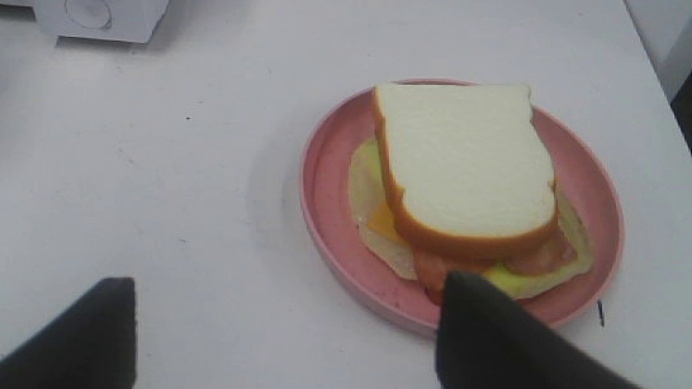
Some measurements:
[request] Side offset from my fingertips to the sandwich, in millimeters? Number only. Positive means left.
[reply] -108
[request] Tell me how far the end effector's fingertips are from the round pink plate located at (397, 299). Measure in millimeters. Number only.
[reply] 283
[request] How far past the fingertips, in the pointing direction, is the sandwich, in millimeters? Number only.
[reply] 252
